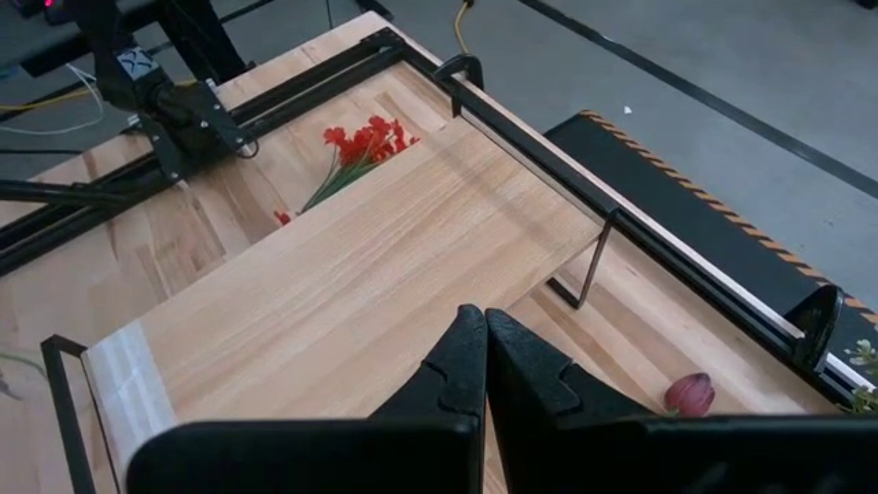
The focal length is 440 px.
- Tell me if the dark maroon bud is further right than the fingers.
- Yes
- How far past the fingertips, in the pointing direction, is the dark maroon bud?
- Roughly 240mm
- How far is the dark maroon bud from the tool's pointing line, up or down, in the wrist camera image?
- Down by 220mm
